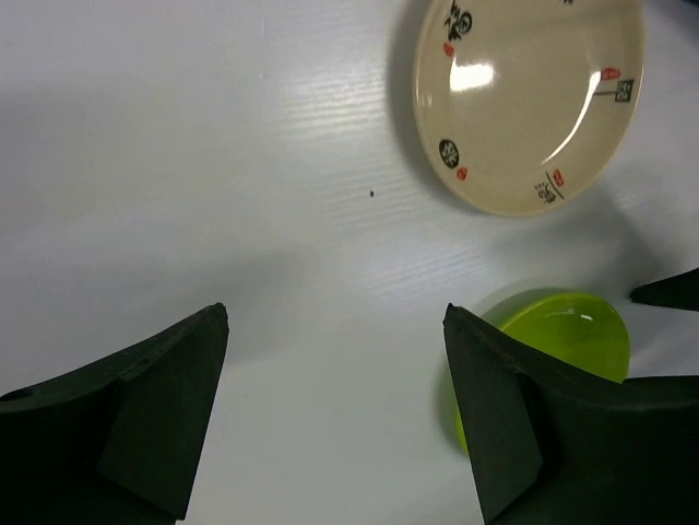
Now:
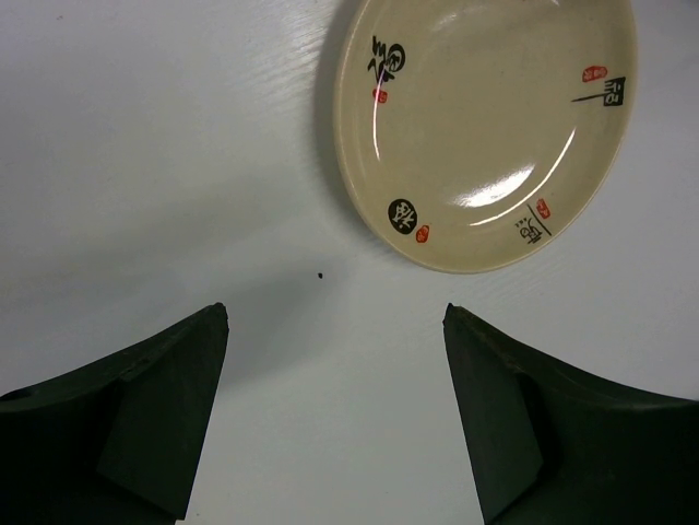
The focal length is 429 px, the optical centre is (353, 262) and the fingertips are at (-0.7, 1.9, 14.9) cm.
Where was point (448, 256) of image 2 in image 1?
[480, 196]
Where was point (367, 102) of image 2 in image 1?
[439, 51]
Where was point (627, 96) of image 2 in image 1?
[634, 95]
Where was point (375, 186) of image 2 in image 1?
[434, 122]
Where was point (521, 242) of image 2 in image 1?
[539, 200]
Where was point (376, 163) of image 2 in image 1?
[438, 104]
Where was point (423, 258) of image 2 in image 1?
[461, 191]
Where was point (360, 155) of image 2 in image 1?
[428, 92]
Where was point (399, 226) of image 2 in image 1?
[445, 160]
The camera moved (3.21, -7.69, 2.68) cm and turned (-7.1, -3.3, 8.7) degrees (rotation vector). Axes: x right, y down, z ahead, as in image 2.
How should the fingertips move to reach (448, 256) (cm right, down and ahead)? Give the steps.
In image 1: (480, 196)
Lens distortion: small
With the camera's turn undone = (480, 196) rotated by (7.1, 3.3, -8.7) degrees = (495, 117)
Parallax in y = 117 - 256 = -139 px
Pixels from centre = 117 - 262 = -145 px
Depth = (focal length × move down - pixels from centre × move ahead) / parallax = (429 × (-7.69) - (-145) × 2.68) / (-139) = (-3299.01 - (-388.6)) / (-139) = -2910.41 / (-139) = 20.9 cm
Right of the camera = (x - centre x) × depth / focal length = (448 - 353) × 20.9 / 429 = 4.6 cm
Down from the camera = (y - centre y) × depth / focal length = (256 - 262) × 20.9 / 429 = -0.3 cm
Offset = (right, down, depth) - fingertips = (4.6, -0.3, 20.9) - (-0.7, 1.9, 14.9) = (5.3, -2.2, 6.0) cm
Between the fingers? no
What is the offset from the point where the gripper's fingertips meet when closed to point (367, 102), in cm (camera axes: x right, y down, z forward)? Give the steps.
In image 1: (439, 51)
Lens distortion: small
With the camera's turn undone = (439, 51) rotated by (7.1, 3.3, -8.7) degrees = (432, -36)
Parallax in y = -36 - 102 = -138 px
Pixels from centre = -36 - 262 = -298 px
Depth = (focal length × move down - pixels from centre × move ahead) / parallax = (429 × (-7.69) - (-298) × 2.68) / (-138) = (-3299.01 - (-798.64)) / (-138) = -2500.37 / (-138) = 18.1 cm
Right of the camera = (x - centre x) × depth / focal length = (367 - 353) × 18.1 / 429 = 0.6 cm
Down from the camera = (y - centre y) × depth / focal length = (102 - 262) × 18.1 / 429 = -6.8 cm
Offset = (right, down, depth) - fingertips = (0.6, -6.8, 18.1) - (-0.7, 1.9, 14.9) = (1.3, -8.7, 3.2) cm
Between the fingers? no
